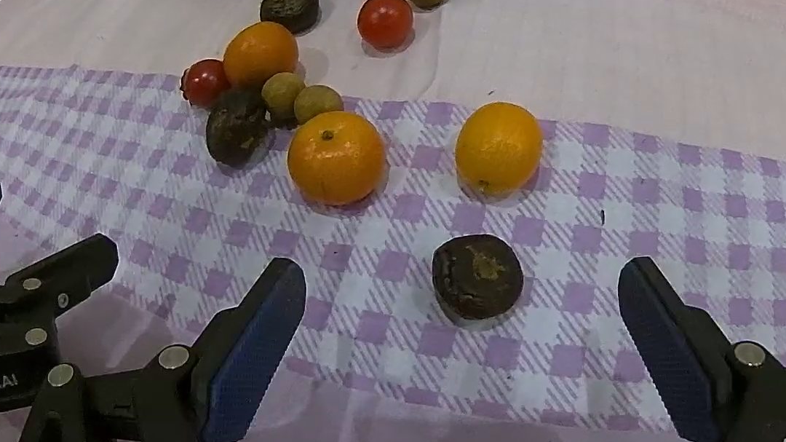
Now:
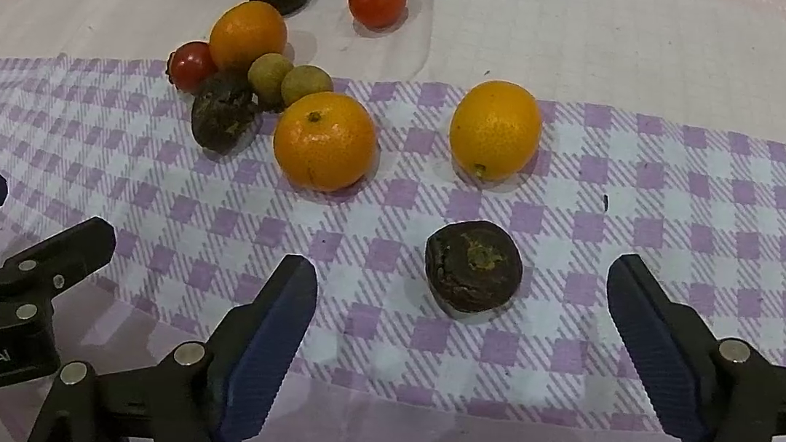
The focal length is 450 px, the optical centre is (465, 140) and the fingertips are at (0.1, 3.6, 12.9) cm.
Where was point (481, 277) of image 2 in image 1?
[485, 285]
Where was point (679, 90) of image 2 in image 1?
[677, 105]
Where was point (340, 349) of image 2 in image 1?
[350, 353]
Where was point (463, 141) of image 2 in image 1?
[469, 158]
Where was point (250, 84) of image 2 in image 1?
[264, 100]
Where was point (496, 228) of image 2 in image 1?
[499, 241]
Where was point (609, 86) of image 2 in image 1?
[610, 101]
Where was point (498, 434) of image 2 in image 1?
[500, 433]
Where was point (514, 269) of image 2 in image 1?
[515, 278]
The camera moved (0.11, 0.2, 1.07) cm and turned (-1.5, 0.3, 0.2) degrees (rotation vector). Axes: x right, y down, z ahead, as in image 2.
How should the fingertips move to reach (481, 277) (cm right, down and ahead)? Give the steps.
Match in image 1: (485, 285)
Lens distortion: small
With the camera's turn undone = (485, 285) rotated by (1.5, -0.3, -0.2) degrees = (483, 272)
Disparity in y = 272 − 277 = -5 px, too small to triangulate
Depth ≈ 14.4 cm
Right of the camera = (x − centre x) × depth ÷ focal length = (481 − 465) × 14.4 ÷ 450 = 0.5 cm
Down from the camera = (y − centre y) × depth ÷ focal length = (277 − 140) × 14.4 ÷ 450 = 4.4 cm
Offset = (right, down, depth) − fingertips = (0.5, 4.4, 14.4) − (0.1, 3.6, 12.9) = (0.4, 0.8, 1.5) cm
Would closing now pinch that exact spot? maybe
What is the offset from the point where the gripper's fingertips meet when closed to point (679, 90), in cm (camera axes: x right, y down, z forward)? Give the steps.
Match in image 1: (677, 105)
Lens distortion: too large to triangulate
Depth ≈ 21.2 cm
Right of the camera ≈ 11.0 cm
Down from the camera ≈ -2.6 cm
Offset = (right, down, depth) − fingertips = (11.0, -2.6, 21.2) − (0.1, 3.6, 12.9) = (10.9, -6.2, 8.3) cm
Would closing now pinch that exact spot? no
